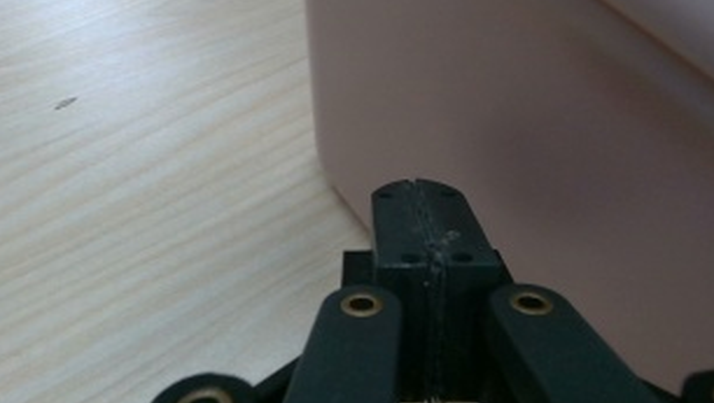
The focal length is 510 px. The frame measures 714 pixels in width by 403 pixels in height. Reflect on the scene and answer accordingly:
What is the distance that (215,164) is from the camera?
0.648 ft

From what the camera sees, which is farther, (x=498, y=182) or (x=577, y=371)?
(x=498, y=182)

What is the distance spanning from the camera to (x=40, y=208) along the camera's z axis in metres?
0.185

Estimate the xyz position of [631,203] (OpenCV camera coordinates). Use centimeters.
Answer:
(4.0, 0.0, 7.2)

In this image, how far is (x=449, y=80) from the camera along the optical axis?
0.294 ft

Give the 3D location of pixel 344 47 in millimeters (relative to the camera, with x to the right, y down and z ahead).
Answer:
(-3, -38, 123)

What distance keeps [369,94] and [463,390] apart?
74mm

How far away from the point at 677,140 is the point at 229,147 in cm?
16.8

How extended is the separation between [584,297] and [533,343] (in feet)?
0.110

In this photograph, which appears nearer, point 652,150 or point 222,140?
point 652,150

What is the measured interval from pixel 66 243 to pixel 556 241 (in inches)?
6.39

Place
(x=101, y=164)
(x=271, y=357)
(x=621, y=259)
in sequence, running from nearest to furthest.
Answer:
(x=621, y=259)
(x=271, y=357)
(x=101, y=164)

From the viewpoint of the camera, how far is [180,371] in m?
0.157

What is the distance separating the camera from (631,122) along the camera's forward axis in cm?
6.5

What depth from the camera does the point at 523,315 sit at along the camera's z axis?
0.068 meters

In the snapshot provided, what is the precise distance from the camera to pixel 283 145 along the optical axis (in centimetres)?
20.4

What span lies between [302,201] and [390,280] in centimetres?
11.4

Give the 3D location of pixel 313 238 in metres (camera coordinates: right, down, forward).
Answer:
(-0.015, 0.013, 0.182)

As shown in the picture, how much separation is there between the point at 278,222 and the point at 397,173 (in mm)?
61

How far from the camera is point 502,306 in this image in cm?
7.1

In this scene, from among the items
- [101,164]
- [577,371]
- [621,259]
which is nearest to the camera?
[577,371]

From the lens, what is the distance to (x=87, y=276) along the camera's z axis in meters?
0.172

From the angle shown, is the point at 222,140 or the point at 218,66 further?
the point at 218,66
